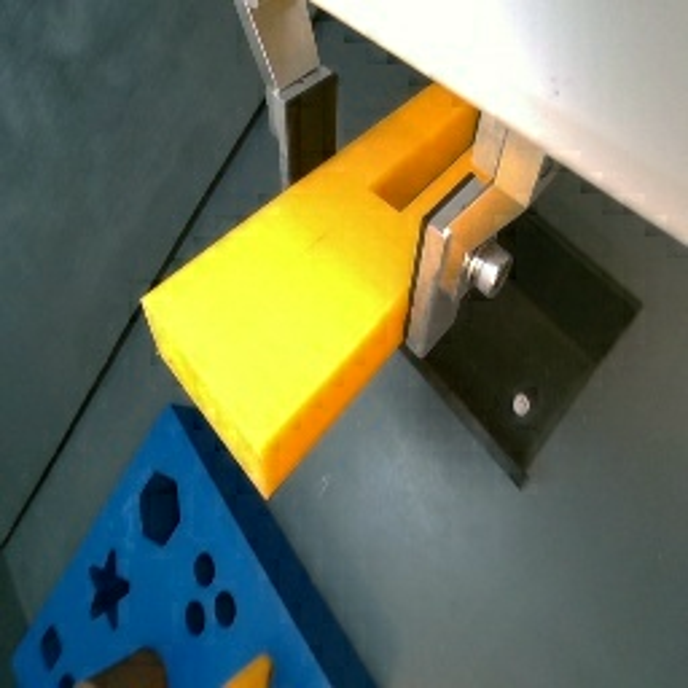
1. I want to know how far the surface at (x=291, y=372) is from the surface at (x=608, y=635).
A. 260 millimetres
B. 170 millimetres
A
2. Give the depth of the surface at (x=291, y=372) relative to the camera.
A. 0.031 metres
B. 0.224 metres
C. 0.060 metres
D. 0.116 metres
D
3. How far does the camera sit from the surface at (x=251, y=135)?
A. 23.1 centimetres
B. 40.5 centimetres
B
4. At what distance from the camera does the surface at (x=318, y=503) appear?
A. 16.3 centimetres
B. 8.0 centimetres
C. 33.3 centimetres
C
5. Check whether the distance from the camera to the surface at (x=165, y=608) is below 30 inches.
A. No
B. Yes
B
